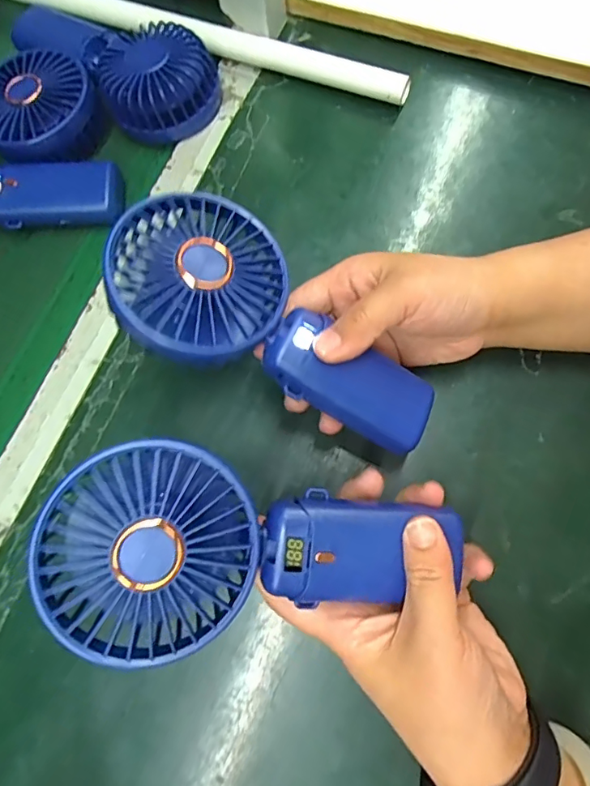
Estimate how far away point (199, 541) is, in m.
0.206
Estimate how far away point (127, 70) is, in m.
0.362
